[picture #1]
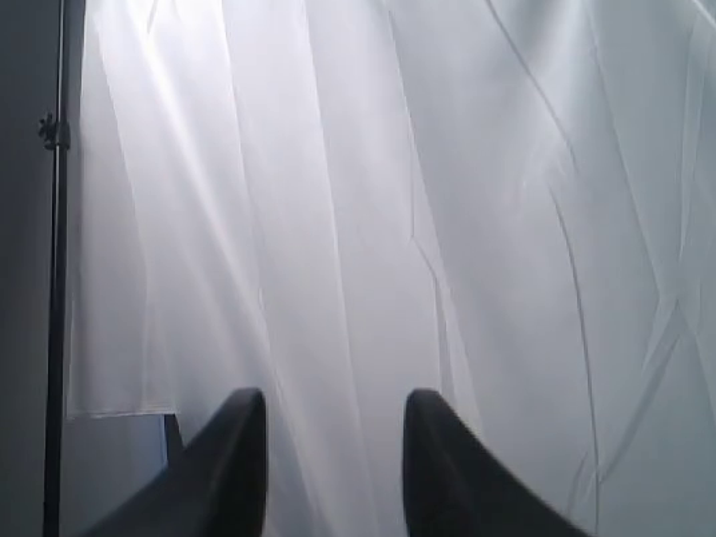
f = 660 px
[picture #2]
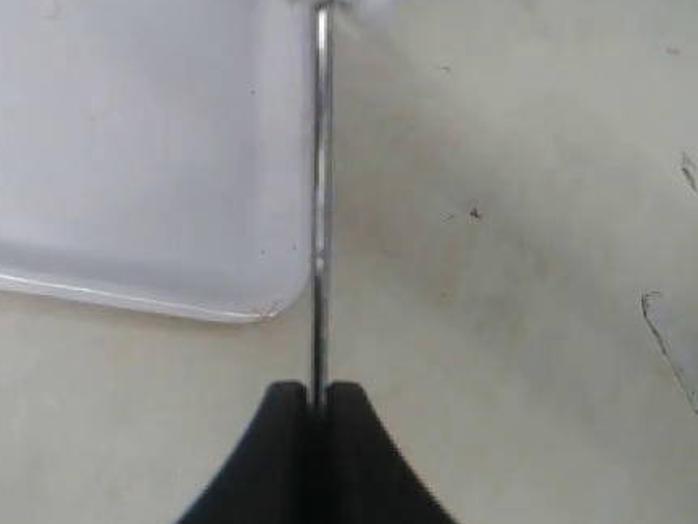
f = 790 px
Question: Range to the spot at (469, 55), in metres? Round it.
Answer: 0.37

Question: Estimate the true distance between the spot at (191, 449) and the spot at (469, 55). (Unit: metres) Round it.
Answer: 0.23

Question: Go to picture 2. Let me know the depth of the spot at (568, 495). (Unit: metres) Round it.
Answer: 0.31

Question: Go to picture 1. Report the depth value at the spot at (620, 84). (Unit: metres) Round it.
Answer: 0.88

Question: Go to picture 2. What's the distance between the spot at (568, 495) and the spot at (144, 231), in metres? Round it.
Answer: 0.18

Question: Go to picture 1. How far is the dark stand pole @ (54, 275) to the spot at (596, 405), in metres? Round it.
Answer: 0.74

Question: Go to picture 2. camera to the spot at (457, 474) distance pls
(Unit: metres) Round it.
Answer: 0.28

